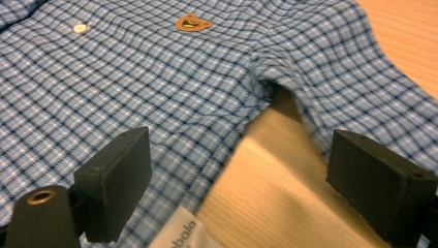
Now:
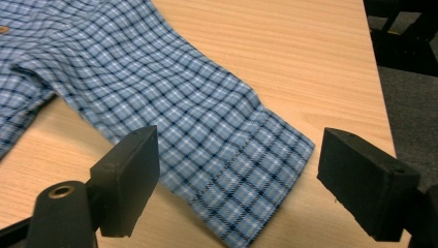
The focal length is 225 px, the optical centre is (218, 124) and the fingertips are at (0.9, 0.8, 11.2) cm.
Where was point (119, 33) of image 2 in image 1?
[330, 50]
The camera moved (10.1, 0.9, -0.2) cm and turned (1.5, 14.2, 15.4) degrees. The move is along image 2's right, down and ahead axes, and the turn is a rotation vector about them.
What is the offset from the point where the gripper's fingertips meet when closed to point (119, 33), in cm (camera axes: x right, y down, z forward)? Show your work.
Match in image 1: (330, 50)
Lens distortion: small
Corrected for the turn = (330, 50) rotated by (-1.5, -14.2, -15.4) degrees = (247, 44)
Parallax in x = 247 − 119 = 128 px
Pixels from centre = 247 − 218 = 29 px
Depth = (focal length × move right − pixels from centre × move ahead) ÷ parallax = (225 × 10.1 − 29 × (-0.2)) ÷ 128 = (2272.5 − (-5.8)) ÷ 128 = 2278.3 ÷ 128 = 17.8 cm
Right of the camera = (x − centre x) × depth ÷ focal length = (119 − 218) × 17.8 ÷ 225 = -7.8 cm
Down from the camera = (y − centre y) × depth ÷ focal length = (33 − 124) × 17.8 ÷ 225 = -7.2 cm
Offset = (right, down, depth) − fingertips = (-7.8, -7.2, 17.8) − (0.9, 0.8, 11.2) = (-8.7, -8.0, 6.6) cm
Would closing now pinch that exact spot? no
